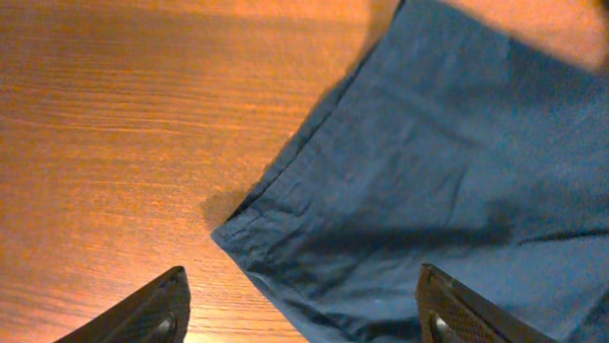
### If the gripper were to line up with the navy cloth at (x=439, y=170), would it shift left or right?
Right!

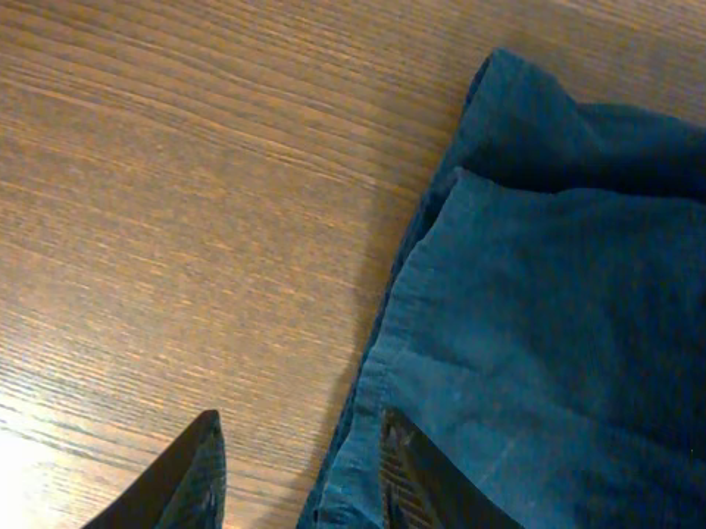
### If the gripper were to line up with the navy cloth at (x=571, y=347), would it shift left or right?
Right!

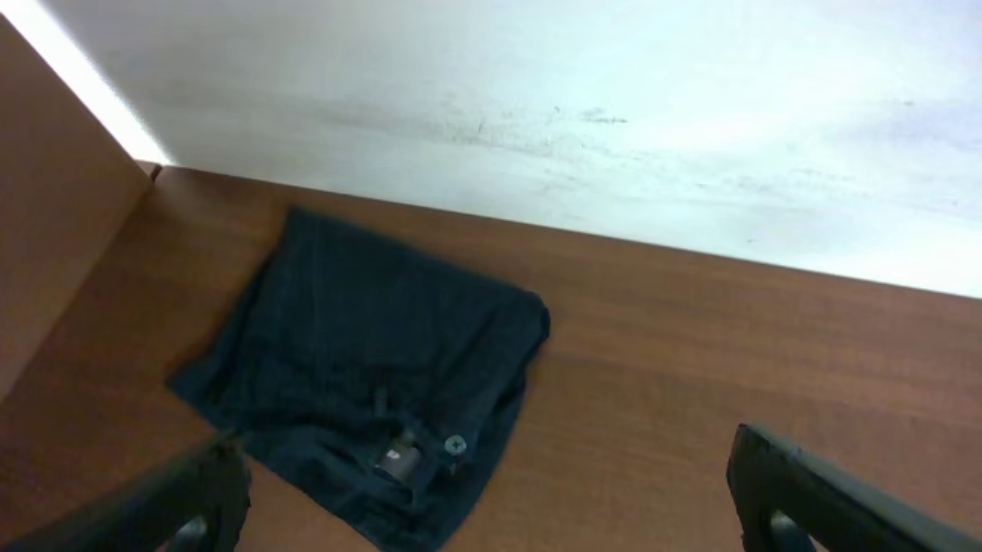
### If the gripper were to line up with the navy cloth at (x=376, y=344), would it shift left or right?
Left!

